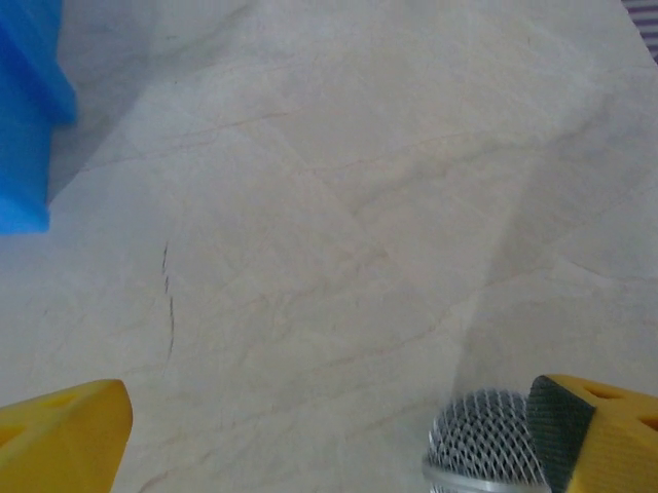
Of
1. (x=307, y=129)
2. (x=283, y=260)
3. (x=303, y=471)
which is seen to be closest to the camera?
(x=303, y=471)

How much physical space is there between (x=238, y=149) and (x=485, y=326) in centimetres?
13.6

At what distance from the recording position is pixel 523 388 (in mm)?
168

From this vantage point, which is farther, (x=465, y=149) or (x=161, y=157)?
(x=465, y=149)

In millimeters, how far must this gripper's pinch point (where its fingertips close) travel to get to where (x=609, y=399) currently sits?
56

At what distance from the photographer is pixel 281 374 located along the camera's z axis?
0.16 m

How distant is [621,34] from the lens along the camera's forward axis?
0.25 metres

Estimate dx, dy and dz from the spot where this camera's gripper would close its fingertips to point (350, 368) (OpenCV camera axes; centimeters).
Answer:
(0.9, 1.3, 6.8)

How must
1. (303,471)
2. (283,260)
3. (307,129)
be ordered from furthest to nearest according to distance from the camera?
(307,129), (283,260), (303,471)

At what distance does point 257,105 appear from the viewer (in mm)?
194

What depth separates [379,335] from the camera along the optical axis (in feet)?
0.55

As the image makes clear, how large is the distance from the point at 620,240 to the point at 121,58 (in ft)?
0.85

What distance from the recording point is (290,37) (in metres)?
0.21

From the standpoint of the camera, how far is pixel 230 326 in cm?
16.0

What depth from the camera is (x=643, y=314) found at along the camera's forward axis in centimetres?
18.7

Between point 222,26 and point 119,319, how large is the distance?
0.505ft

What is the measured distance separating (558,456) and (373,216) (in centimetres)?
11.9

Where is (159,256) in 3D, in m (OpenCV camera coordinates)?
(-0.067, 0.003, 0.165)

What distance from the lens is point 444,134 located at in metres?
0.20

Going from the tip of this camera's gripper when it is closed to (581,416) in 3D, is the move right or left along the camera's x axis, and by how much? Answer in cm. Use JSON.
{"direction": "right", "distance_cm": 4.8}

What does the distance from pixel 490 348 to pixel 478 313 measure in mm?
15

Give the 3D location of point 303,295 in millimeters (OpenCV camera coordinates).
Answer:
(-8, 20, 168)

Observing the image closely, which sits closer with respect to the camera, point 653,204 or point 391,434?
point 391,434

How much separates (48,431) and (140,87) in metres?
0.17

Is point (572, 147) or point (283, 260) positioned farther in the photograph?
point (572, 147)

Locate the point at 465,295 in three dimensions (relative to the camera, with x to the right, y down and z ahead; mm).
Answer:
(62, 21, 178)

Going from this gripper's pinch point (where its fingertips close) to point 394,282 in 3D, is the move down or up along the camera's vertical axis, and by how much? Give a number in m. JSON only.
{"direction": "up", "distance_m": 0.020}
